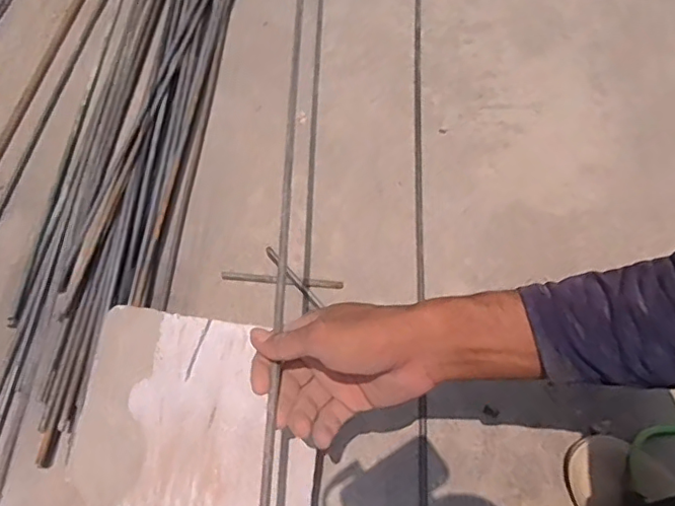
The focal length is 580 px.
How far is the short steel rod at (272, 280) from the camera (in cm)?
62.0
